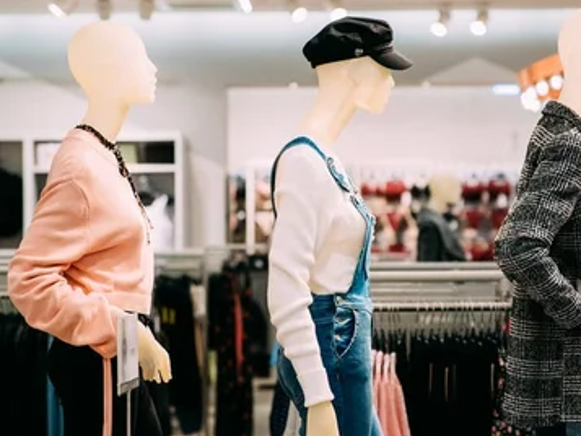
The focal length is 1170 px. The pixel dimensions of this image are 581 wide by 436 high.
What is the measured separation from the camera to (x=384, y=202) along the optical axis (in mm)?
10470

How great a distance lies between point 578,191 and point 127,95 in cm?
101

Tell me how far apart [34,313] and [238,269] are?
3.93 meters

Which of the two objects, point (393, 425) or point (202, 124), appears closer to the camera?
point (393, 425)

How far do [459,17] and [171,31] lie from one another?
275 cm

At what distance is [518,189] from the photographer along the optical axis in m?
2.46

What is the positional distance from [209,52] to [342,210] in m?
9.06

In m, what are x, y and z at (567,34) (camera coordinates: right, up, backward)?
(0.61, 0.40, -2.55)

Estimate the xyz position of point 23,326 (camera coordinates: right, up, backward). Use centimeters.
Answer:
(-90, -37, -403)

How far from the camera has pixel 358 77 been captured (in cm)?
254

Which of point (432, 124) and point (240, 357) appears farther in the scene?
point (432, 124)

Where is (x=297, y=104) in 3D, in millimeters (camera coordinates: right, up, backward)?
(60, 1047, -10828)

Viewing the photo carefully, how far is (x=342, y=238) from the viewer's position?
7.89ft

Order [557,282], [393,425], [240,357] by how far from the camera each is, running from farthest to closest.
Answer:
[240,357]
[393,425]
[557,282]

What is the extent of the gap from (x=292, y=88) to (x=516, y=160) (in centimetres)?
217

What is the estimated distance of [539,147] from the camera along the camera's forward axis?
2.44 m

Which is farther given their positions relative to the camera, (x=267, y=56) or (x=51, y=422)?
(x=267, y=56)

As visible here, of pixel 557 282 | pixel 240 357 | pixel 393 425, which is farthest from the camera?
pixel 240 357

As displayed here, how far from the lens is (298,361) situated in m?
2.28

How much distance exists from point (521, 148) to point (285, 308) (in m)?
8.67

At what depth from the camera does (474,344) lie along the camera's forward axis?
12.1ft

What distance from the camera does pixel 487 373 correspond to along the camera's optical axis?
12.0 feet

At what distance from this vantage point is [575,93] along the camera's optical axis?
2511 mm
